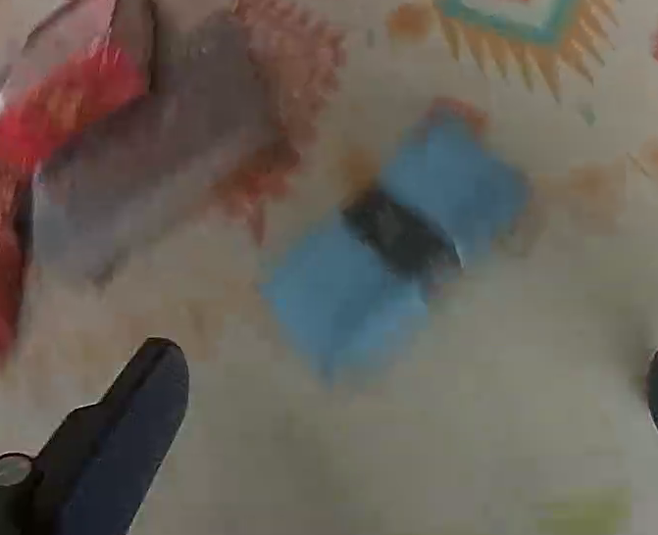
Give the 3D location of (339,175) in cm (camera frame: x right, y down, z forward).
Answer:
(0.3, -2.5, 16.3)

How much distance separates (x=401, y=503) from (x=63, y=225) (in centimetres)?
12.5

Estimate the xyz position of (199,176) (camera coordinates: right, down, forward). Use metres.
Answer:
(-0.037, -0.025, 0.166)

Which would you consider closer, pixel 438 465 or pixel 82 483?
pixel 82 483

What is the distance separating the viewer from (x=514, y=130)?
147 mm

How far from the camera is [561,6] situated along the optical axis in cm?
15.6

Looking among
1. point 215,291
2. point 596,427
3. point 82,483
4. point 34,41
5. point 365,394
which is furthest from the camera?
point 34,41

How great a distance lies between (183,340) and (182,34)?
4.83 inches

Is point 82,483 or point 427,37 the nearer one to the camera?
point 82,483

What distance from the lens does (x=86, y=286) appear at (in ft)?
0.609

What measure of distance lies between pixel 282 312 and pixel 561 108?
3.45 inches

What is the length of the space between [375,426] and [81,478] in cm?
7.3

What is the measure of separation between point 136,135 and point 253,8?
0.071 m

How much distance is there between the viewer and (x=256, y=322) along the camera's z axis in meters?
0.156

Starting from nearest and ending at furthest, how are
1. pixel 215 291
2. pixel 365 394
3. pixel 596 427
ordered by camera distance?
pixel 596 427 → pixel 365 394 → pixel 215 291

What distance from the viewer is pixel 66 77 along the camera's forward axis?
163mm

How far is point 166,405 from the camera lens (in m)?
0.109

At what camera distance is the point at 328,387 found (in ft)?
0.466

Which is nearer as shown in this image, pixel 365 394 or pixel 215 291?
pixel 365 394

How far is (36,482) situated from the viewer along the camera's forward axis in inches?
2.96

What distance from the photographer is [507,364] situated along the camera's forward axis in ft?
0.418

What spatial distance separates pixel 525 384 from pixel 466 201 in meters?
0.042

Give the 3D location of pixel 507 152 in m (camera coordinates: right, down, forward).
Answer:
(0.045, -0.029, 0.146)
